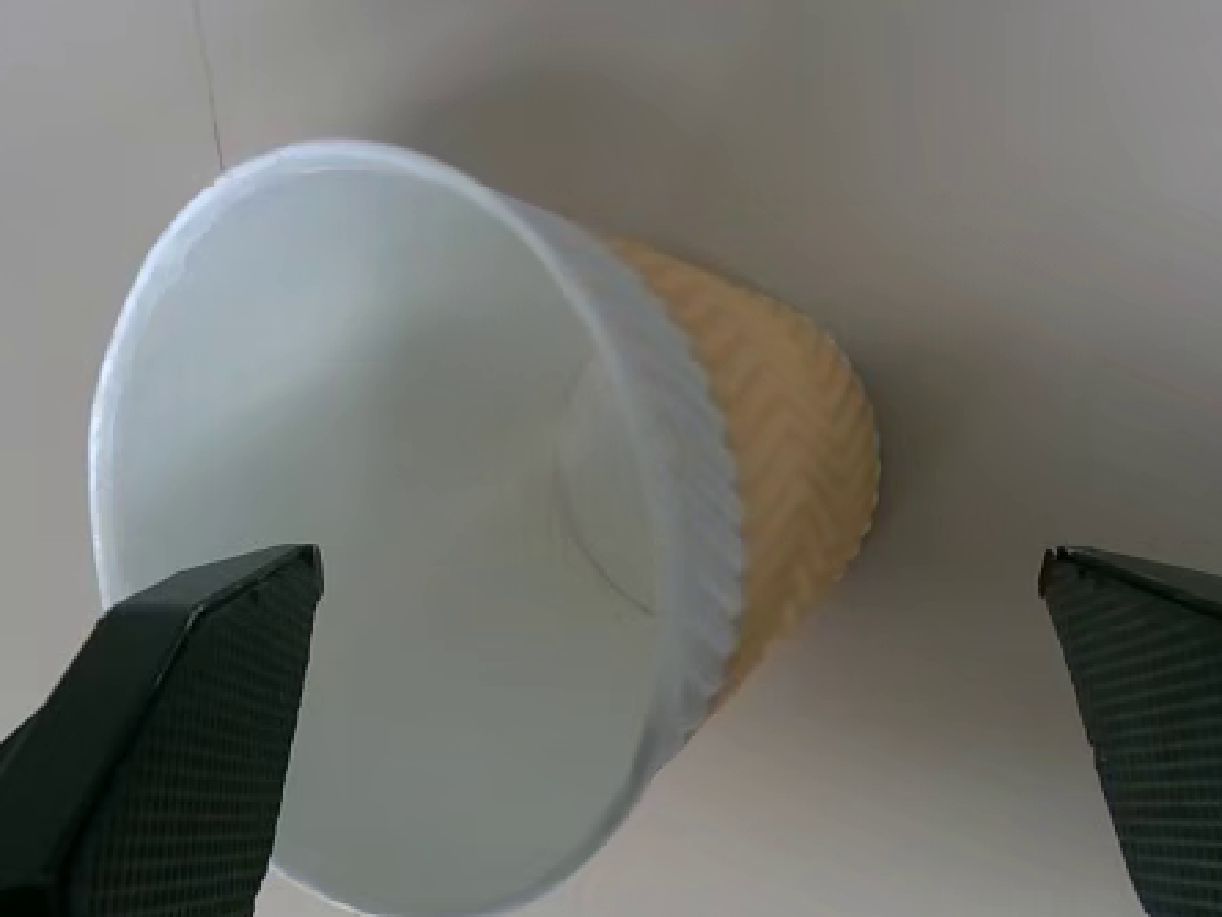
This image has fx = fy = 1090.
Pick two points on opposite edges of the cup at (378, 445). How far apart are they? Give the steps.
Physical size ≈ 7.7 cm
Edge pixels: (154, 247), (697, 728)
Size in the image = √((697 - 154)² + (728 - 247)²) = 725 px
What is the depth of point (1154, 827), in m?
0.09
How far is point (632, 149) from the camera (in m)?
0.17
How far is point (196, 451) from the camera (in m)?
0.13
